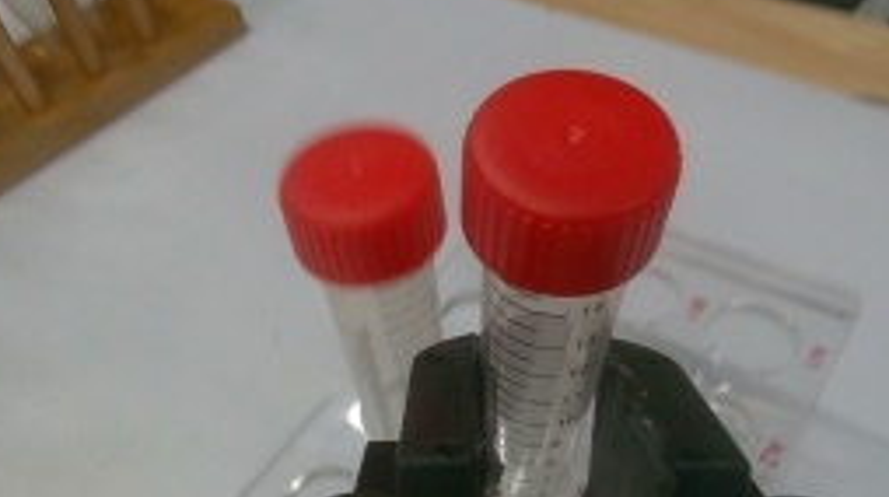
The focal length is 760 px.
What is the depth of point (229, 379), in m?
0.24
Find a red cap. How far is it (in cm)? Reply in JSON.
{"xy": [572, 176], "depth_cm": 5.7}
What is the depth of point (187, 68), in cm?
34.3
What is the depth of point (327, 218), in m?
0.09
